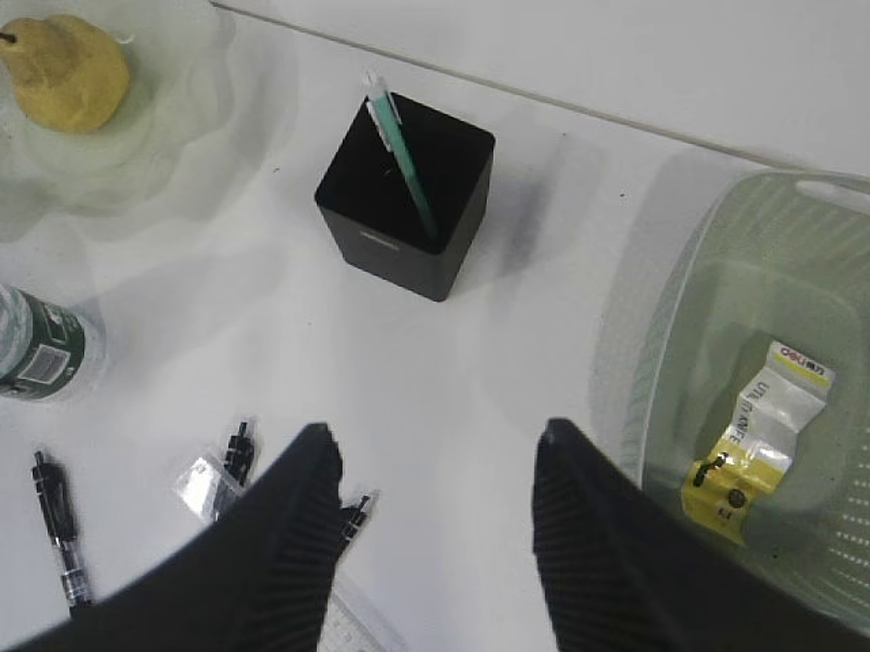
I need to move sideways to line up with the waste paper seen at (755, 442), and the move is 185 mm to the right.
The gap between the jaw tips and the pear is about 409 mm.
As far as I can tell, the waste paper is 377 mm from the camera.
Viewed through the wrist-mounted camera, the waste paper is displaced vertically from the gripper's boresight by 156 mm down.
